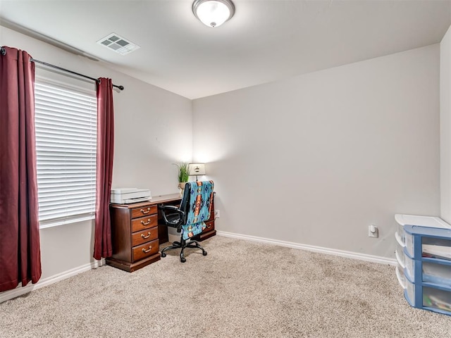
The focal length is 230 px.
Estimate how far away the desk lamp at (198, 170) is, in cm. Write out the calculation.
Endpoints: (188, 169), (205, 169)
True span ≈ 28.4 cm
Span in pixels = 205 − 188 = 17 px
Distance = focal length × true span / span in pixels = 230 × 28.4 / 17 = 384.2 cm
